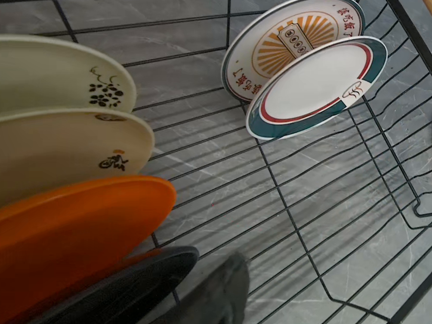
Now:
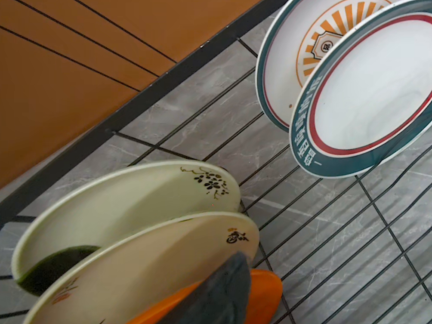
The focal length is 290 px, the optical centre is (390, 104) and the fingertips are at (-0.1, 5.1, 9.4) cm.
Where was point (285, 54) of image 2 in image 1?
[265, 25]
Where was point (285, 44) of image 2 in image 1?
[271, 19]
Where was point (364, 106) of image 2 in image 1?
[296, 91]
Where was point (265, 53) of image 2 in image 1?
[260, 20]
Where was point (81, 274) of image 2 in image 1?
out of view
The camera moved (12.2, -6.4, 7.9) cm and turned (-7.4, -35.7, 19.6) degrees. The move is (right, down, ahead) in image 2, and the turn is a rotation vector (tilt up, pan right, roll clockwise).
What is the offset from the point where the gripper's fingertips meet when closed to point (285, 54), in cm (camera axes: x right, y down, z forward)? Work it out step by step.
Same point in image 1: (265, 25)
Lens distortion: small
Corrected for the turn = (265, 25) rotated by (7.4, 35.7, -19.6) degrees = (425, 6)
Disparity in x = 425 − 285 = 140 px
Pixels from centre = 425 − 390 = 35 px
Depth = (focal length × move right − pixels from centre × move ahead) ÷ disparity = (290 × 12.2 − 35 × 7.9) ÷ 140 = (3538 − 276.5) ÷ 140 = 3261.5 ÷ 140 = 23.3 cm
Right of the camera ≈ -8.4 cm
Down from the camera ≈ -3.7 cm
Offset = (right, down, depth) − fingertips = (-8.4, -3.7, 23.3) − (-0.1, 5.1, 9.4) = (-8.3, -8.8, 13.9) cm
Between the fingers? no
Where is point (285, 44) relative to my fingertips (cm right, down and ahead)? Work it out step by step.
Same point in image 1: (271, 19)
Lens distortion: small
Corrected for the turn = (271, 19) rotated by (7.4, 35.7, -19.6) degrees = (427, -2)
Disparity in x = 427 − 285 = 142 px
Pixels from centre = 427 − 390 = 37 px
Depth = (focal length × move right − pixels from centre × move ahead) ÷ disparity = (290 × 12.2 − 37 × 7.9) ÷ 142 = (3538 − 292.3) ÷ 142 = 3245.7 ÷ 142 = 22.9 cm
Right of the camera ≈ -8.3 cm
Down from the camera ≈ -4.4 cm
Offset = (right, down, depth) − fingertips = (-8.3, -4.4, 22.9) − (-0.1, 5.1, 9.4) = (-8.2, -9.5, 13.5) cm
Between the fingers? no
